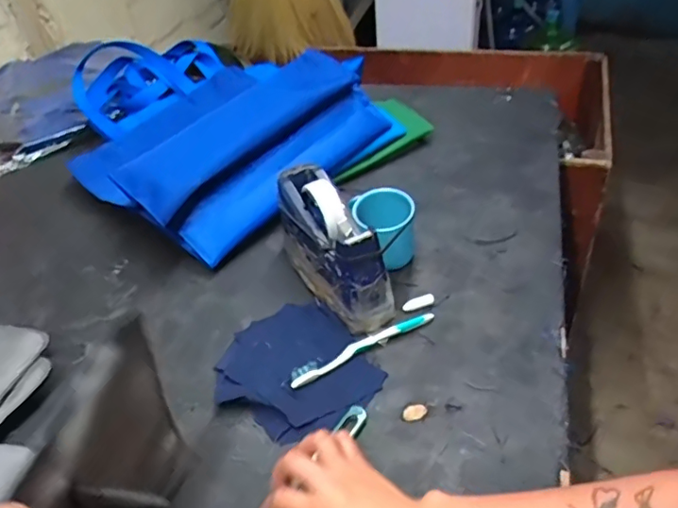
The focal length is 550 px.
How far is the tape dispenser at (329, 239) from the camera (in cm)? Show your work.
Edge pixels: (278, 176), (393, 318)
Actual size across the view ≈ 21.9 cm
Apparent size = √((393 - 278)² + (318 - 176)²) = 183 px
Distance from the camera = focal length · actual size / apparent size = 550 · 21.9 / 183 = 65.8 cm
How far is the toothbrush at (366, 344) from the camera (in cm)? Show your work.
Edge pixels: (291, 382), (430, 312)
Actual size across the view ≈ 16.9 cm
Apparent size = √((430 - 291)² + (382 - 312)²) = 156 px
Distance from the camera = focal length · actual size / apparent size = 550 · 16.9 / 156 = 59.6 cm
